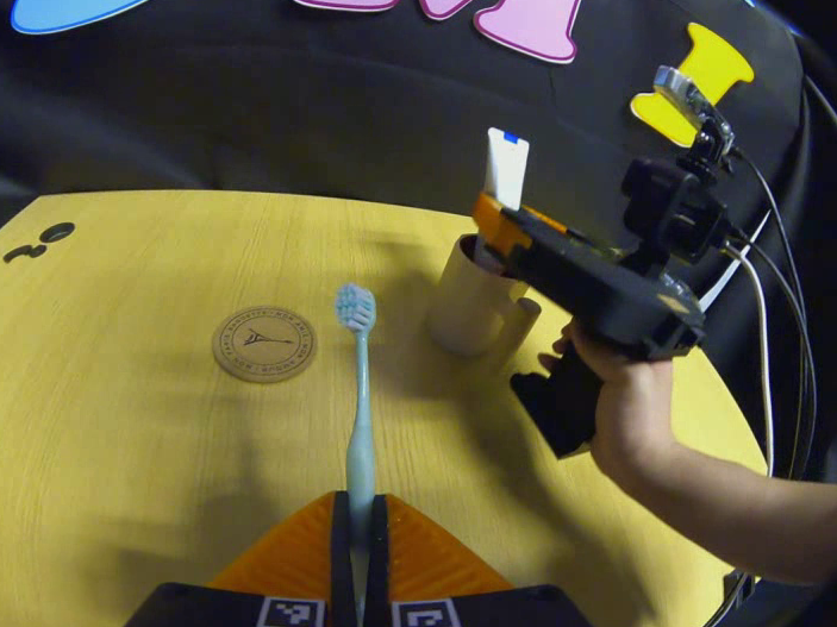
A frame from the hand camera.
From the middle of the image, which direction, right or left, should a sideways sweep go so that it reaches the border having never met the round brown coaster seen at 266,344?
Options: left | right
right
Would it be correct to say the pale blue toothbrush seen at 360,396 sits farther from the lens than the beige cup seen at 463,307?
Options: no | yes
no
If the round brown coaster seen at 266,344 were dragged vertically to the bottom of the photo, would the bottom-right quarter contain it?
Options: no | yes
no
Is it true that the pale blue toothbrush seen at 360,396 is closer to the camera than the beige cup seen at 463,307?
Options: yes | no
yes
